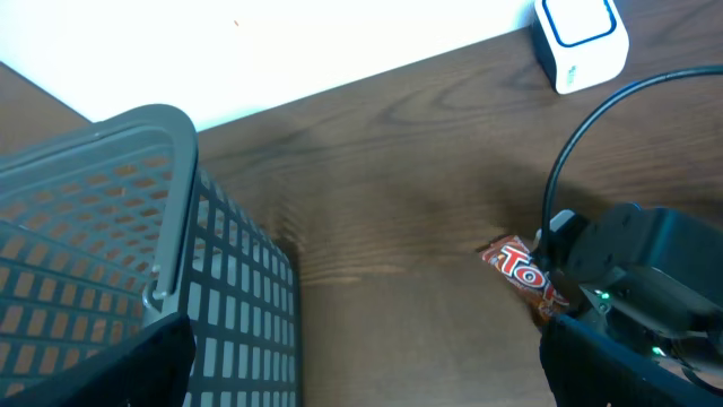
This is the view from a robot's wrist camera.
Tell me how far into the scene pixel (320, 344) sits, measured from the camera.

About 46.8 centimeters.

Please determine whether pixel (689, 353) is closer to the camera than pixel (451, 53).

Yep.

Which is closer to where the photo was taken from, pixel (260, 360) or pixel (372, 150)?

Pixel (260, 360).

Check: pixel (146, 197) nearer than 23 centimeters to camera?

Nope.

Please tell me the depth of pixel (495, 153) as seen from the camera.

About 51.2 centimeters.

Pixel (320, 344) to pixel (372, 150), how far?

About 29.2 centimeters.

